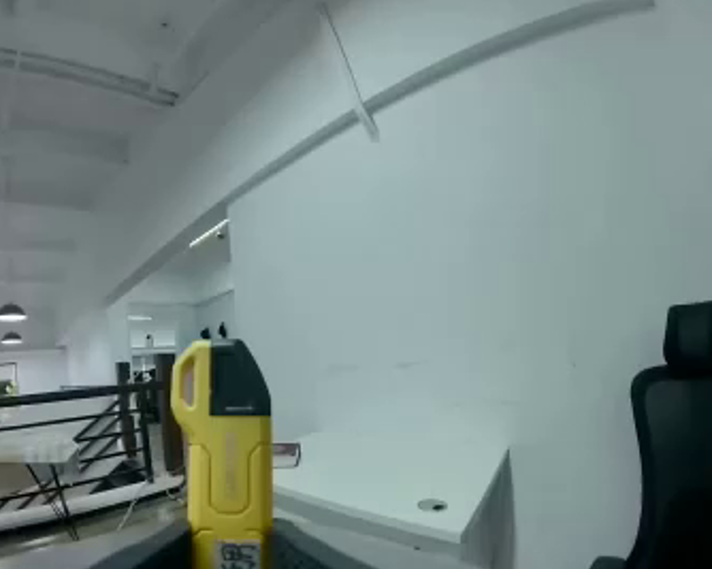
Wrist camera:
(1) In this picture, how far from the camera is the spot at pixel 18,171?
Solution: Close to 2.58 m.
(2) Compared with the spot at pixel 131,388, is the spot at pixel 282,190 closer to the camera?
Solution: Yes.
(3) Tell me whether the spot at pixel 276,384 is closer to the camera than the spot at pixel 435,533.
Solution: No.
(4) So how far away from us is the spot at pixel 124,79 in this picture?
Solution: Roughly 2.07 m.
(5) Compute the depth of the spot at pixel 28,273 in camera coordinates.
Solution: Looks like 4.08 m.
